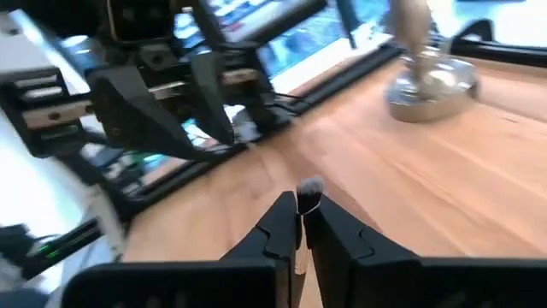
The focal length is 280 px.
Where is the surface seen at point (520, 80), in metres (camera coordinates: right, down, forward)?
(0.334, -0.102, 0.378)

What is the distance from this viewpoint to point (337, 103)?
0.578 metres

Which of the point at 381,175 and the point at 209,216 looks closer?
the point at 381,175

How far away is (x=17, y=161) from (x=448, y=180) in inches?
135.61

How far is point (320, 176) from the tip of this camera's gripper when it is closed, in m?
0.318

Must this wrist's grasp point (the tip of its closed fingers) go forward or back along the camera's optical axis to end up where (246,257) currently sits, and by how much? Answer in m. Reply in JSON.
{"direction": "back", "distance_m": 0.051}

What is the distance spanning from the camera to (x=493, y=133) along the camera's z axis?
333 mm

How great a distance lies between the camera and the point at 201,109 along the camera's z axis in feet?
0.612

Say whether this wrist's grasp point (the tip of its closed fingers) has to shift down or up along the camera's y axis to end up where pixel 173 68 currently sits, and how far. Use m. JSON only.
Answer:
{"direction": "up", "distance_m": 0.082}

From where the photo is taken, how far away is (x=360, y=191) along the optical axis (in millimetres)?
363

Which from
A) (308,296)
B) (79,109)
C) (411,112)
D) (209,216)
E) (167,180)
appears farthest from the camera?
(167,180)

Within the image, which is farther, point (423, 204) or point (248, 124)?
point (248, 124)

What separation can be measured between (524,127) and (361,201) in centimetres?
20.5

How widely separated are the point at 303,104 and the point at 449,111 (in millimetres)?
293

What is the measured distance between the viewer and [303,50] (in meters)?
3.019

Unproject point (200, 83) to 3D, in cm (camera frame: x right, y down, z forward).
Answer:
(-5.4, -4.9, 19.0)

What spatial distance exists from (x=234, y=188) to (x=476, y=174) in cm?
36.6

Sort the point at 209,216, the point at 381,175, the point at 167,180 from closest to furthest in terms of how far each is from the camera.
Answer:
1. the point at 381,175
2. the point at 209,216
3. the point at 167,180

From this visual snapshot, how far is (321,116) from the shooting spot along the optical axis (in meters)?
0.565

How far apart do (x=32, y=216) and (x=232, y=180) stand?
9.570 feet

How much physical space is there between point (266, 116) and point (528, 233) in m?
0.457

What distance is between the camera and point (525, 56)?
0.393m

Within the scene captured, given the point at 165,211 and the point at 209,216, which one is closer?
the point at 209,216

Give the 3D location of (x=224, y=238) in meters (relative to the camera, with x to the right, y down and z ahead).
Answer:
(-0.082, 0.126, 0.416)

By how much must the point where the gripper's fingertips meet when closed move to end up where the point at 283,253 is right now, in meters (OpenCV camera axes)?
(-0.010, 0.003, -0.049)

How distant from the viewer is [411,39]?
0.374 meters

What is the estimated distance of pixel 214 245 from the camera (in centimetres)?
41.5
